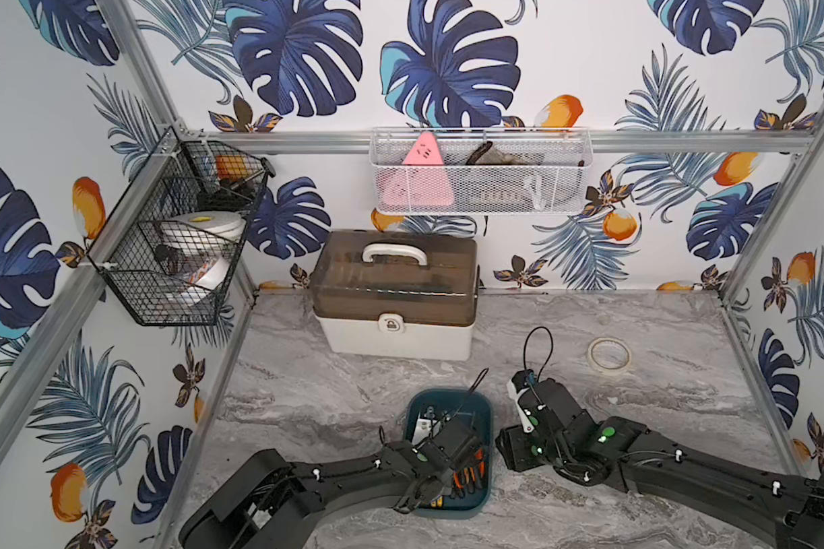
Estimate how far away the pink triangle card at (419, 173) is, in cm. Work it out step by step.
Opposite edges: (419, 140), (419, 206)
Real size: about 11.5 cm
Apparent size = 206 - 140 = 66 px
Focal length: about 500 px
Distance from the camera = focal length * real size / apparent size = 500 * 11.5 / 66 = 87.1 cm
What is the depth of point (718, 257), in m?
1.186
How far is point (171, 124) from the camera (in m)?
0.902
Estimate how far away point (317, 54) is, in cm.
84.2
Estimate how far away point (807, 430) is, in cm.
99.2
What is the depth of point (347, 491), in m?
0.530
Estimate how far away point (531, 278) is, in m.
1.238
